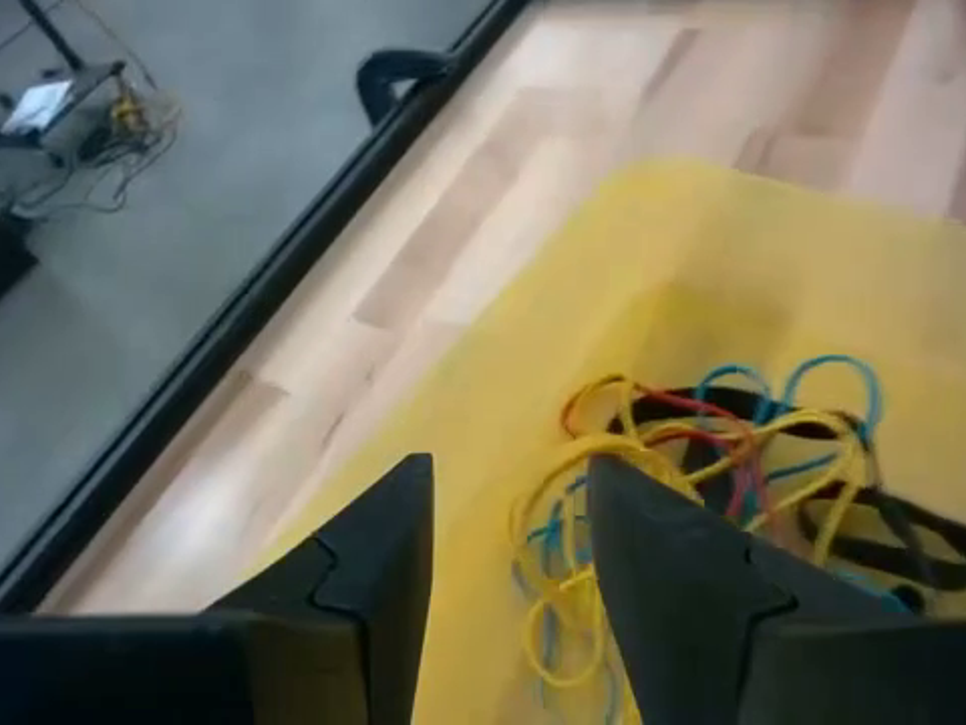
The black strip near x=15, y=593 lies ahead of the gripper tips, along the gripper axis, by 6 inches.
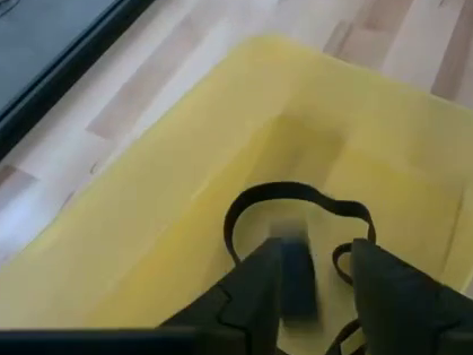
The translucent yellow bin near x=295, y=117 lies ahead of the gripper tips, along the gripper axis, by 8 inches.
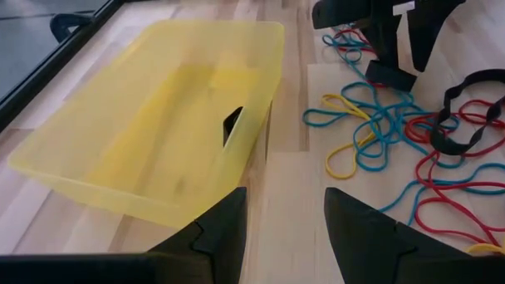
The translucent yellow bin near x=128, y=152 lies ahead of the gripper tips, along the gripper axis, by 8 inches.
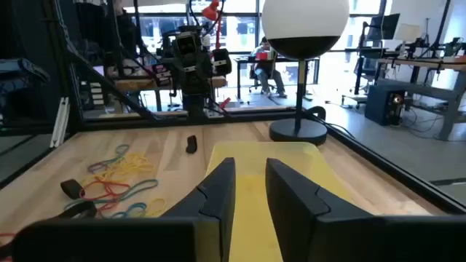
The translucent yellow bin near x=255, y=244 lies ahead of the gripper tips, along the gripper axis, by 5 inches.
